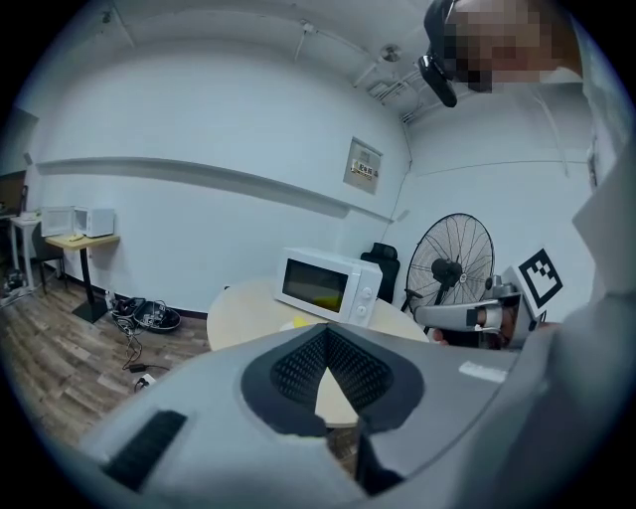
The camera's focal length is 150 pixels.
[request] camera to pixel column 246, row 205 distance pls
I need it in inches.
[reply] 50.2 in
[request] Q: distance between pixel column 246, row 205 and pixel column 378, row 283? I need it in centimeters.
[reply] 129.6 cm
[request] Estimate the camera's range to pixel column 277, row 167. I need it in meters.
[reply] 1.180 m
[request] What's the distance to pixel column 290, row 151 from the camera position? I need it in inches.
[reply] 47.0 in
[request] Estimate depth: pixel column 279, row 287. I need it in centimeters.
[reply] 66.0 cm
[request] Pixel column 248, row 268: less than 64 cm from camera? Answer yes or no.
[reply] no
